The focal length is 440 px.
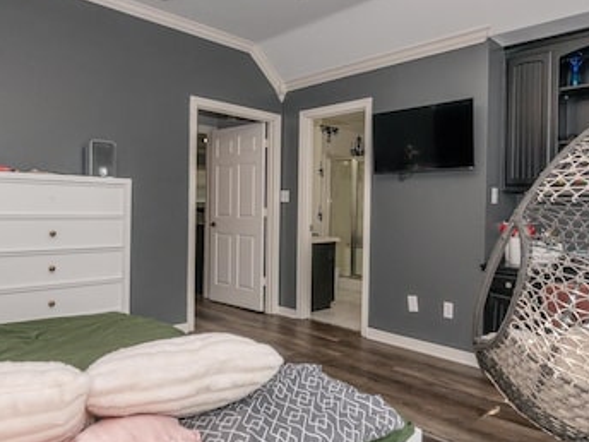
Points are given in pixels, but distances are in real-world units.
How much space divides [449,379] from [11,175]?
10.2 feet

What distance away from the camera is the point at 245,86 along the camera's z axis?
4.40 meters

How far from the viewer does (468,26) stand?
3.18m

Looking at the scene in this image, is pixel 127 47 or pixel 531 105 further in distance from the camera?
pixel 127 47

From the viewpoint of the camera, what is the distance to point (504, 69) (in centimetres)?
324

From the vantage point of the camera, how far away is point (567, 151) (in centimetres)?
132

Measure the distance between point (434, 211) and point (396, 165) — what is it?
20.3 inches

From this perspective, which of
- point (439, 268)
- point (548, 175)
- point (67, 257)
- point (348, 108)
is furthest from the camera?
point (348, 108)

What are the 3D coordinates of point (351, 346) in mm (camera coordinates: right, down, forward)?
(504, 1063, 3713)

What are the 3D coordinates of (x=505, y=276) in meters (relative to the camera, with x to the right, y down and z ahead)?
(1.50, 0.39, 2.99)

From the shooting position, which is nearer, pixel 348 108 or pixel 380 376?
pixel 380 376

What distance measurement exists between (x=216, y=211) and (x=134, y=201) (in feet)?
5.43

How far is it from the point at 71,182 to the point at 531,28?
329 centimetres

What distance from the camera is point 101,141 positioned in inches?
134

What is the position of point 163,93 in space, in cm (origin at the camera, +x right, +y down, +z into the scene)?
(-111, -110, 382)

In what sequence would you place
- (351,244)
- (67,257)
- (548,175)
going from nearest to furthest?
(548,175) → (67,257) → (351,244)

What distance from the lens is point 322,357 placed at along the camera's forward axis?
135 inches

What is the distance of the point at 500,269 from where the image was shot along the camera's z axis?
10.2 feet

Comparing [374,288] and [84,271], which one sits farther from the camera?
[374,288]

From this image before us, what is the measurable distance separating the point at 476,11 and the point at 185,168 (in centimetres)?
267

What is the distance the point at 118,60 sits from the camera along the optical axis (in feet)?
11.7

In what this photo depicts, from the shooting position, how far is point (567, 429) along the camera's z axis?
115cm

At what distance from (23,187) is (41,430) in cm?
242
